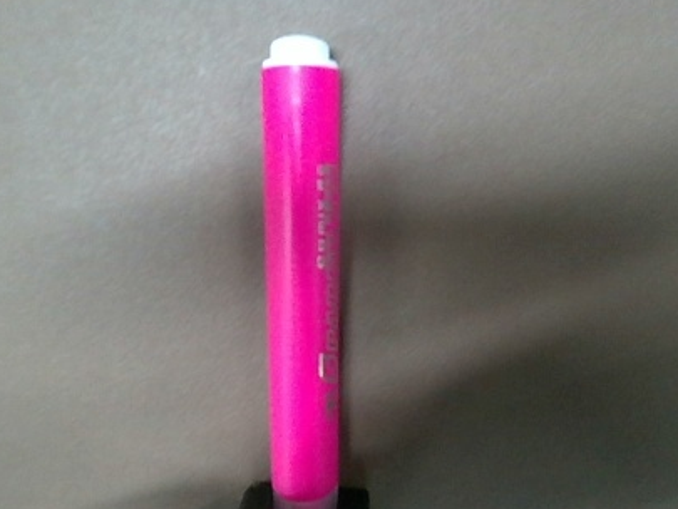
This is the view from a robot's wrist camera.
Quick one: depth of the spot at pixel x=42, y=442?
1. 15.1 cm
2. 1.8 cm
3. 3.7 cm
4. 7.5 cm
1. 15.1 cm
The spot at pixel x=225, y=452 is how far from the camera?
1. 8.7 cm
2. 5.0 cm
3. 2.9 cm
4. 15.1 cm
4. 15.1 cm
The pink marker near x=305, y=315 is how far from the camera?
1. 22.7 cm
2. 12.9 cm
2. 12.9 cm
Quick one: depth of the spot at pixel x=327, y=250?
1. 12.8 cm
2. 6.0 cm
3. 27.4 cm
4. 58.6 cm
1. 12.8 cm
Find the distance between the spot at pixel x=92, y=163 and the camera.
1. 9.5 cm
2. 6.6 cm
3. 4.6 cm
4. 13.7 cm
4. 13.7 cm
